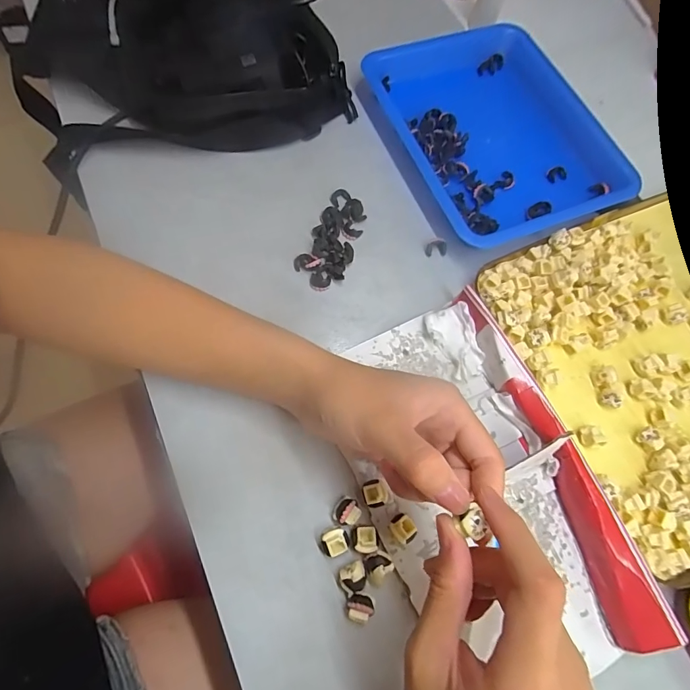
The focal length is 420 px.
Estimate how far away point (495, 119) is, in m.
0.354
